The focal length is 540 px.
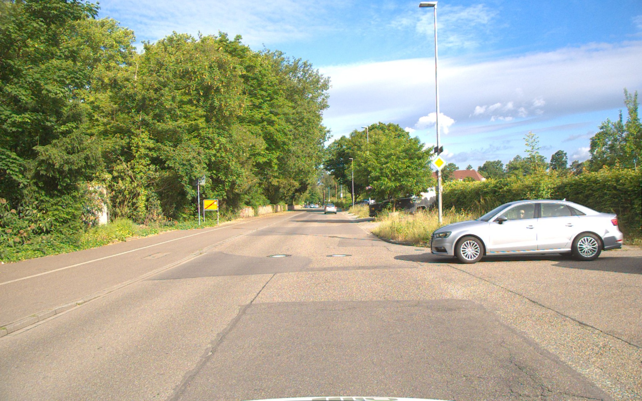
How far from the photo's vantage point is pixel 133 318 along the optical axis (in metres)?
7.51

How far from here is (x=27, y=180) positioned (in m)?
17.9

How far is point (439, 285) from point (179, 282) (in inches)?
205

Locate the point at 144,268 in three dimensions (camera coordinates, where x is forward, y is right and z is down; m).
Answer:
(13.84, -4.66, 1.75)

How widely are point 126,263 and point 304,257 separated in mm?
4904

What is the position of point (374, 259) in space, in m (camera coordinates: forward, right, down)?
(14.29, 1.27, 1.56)

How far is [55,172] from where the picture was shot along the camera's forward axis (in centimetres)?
1762

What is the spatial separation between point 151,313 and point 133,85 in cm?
2883

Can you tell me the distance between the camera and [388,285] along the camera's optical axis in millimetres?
9463

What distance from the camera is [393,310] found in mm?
7083

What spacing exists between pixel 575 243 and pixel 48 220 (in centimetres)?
1592

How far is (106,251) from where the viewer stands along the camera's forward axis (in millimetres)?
18189

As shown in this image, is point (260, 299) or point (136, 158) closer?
point (260, 299)

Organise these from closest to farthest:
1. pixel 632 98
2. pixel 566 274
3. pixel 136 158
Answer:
1. pixel 566 274
2. pixel 632 98
3. pixel 136 158

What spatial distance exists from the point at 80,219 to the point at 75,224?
38 cm

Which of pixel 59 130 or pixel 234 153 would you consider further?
pixel 234 153

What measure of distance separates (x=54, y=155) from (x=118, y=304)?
32.7 feet

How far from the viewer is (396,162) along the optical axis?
37604 millimetres

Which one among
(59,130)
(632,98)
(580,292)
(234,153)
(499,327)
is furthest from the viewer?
(234,153)

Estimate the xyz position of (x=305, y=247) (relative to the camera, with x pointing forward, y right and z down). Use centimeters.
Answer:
(1899, -72, 170)

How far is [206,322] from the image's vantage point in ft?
22.7

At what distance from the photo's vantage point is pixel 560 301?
293 inches

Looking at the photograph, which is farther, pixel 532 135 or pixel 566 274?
pixel 532 135
